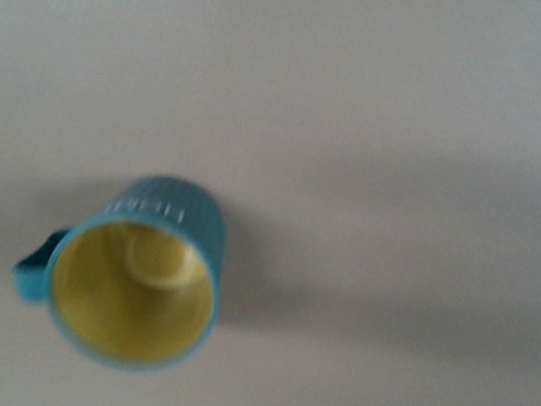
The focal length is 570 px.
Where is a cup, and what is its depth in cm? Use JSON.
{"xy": [127, 280], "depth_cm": 36.1}
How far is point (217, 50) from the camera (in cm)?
32.8
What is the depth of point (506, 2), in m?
0.316
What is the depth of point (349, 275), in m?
0.373
